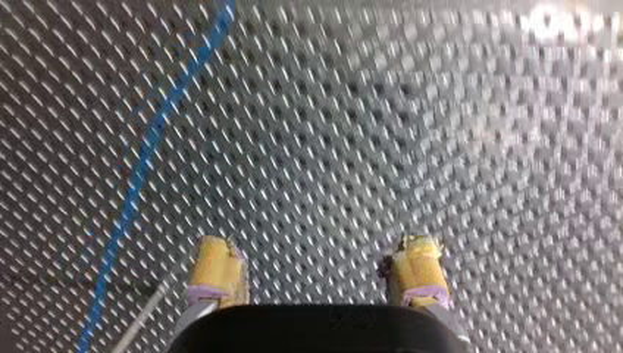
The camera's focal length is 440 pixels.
which one closer to camera, the point at (290,280) or the point at (21,334)? point at (290,280)
Depth of the point at (115,68) from the viewer (millimetres)? 355
What distance separates the point at (365,169) from the camera (millimetres)? 363
Work out which of the point at (171,72) and the point at (3,172) is closer to the camera. point at (171,72)
